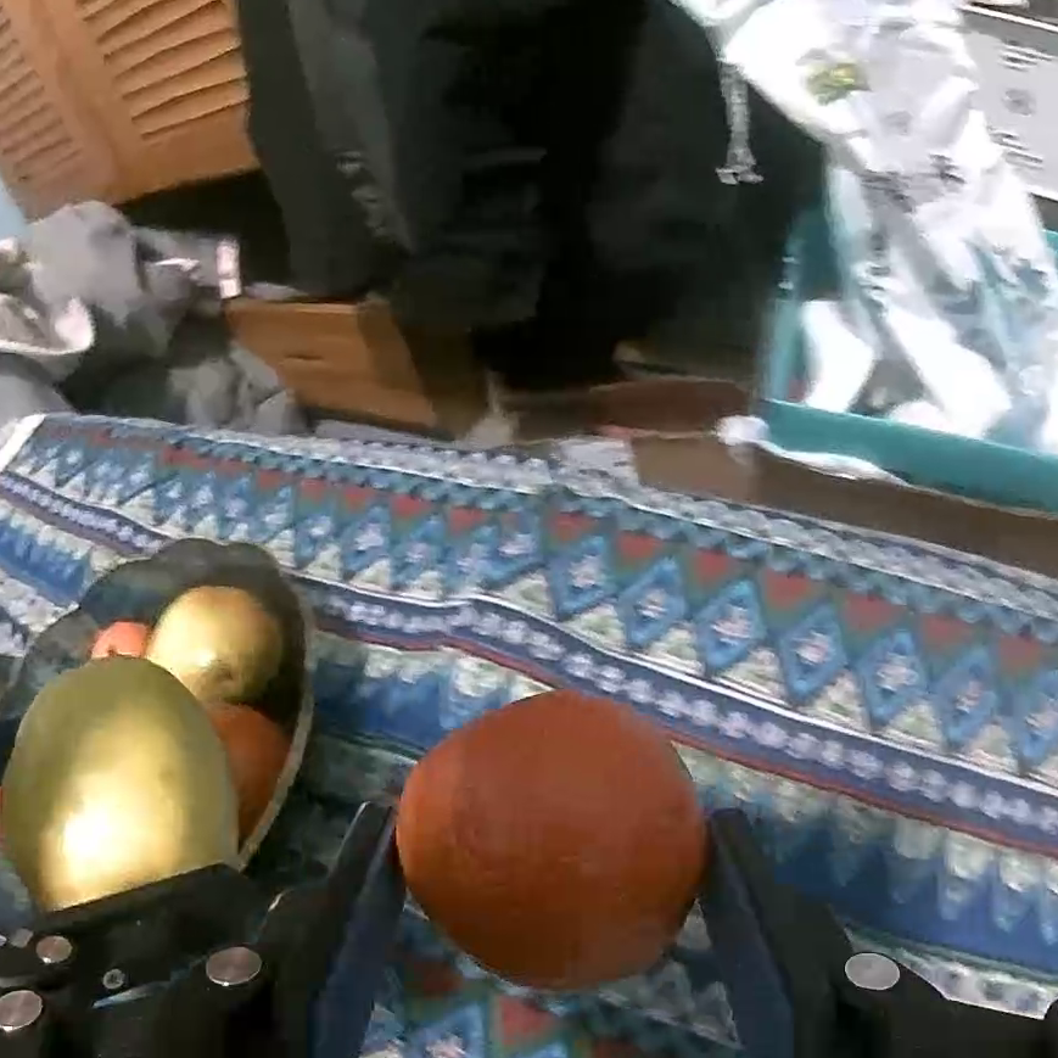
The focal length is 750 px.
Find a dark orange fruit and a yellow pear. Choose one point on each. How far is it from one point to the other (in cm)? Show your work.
Dark orange fruit: pixel (549, 832), depth ≈ 9.8 cm
Yellow pear: pixel (116, 794), depth ≈ 13.7 cm
Difference across the image ≈ 9.1 cm
Depth difference = 13.7 − 9.8 = 3.9 cm
Total distance = √(difference across the image² + depth difference²) = √(9.1² + 3.9²) = 9.9 cm
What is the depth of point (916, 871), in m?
0.261
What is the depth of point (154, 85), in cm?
59.3
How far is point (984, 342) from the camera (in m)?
0.405
